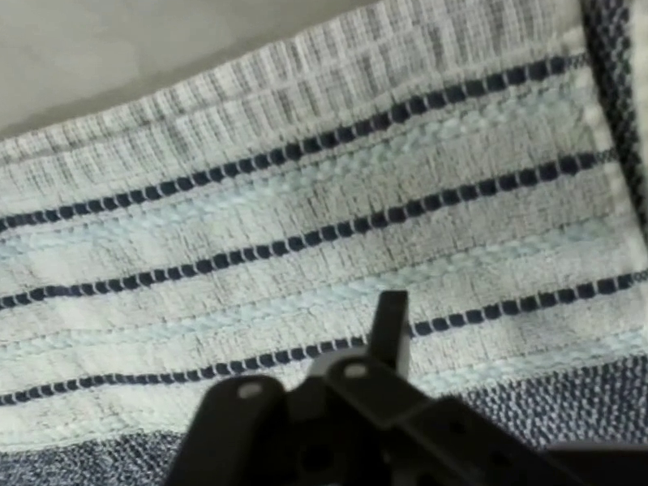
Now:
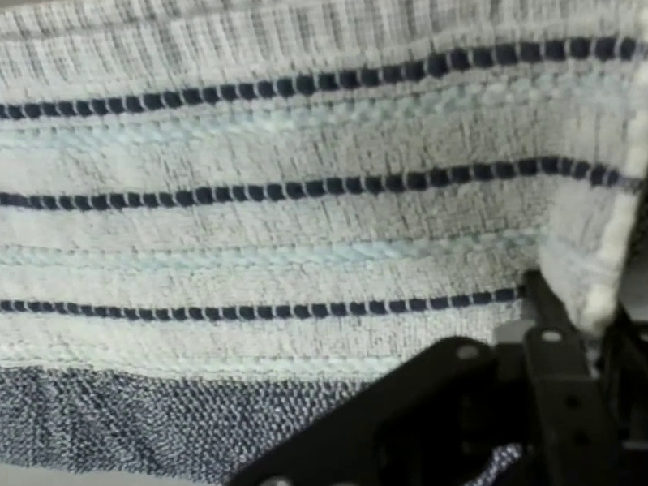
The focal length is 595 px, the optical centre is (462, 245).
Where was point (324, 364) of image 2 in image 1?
hidden
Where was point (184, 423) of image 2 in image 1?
hidden
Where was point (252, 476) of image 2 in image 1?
on the gripper
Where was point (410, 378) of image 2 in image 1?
on the gripper
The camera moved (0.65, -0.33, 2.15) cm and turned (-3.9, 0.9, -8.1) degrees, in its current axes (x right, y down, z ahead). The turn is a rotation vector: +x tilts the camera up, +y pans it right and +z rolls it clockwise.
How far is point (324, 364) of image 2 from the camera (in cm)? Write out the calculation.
In image 1: hidden, so can't triangulate
Depth ≈ 19.0 cm
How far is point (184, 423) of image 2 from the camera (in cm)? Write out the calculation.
In image 1: hidden, so can't triangulate
Depth ≈ 21.4 cm
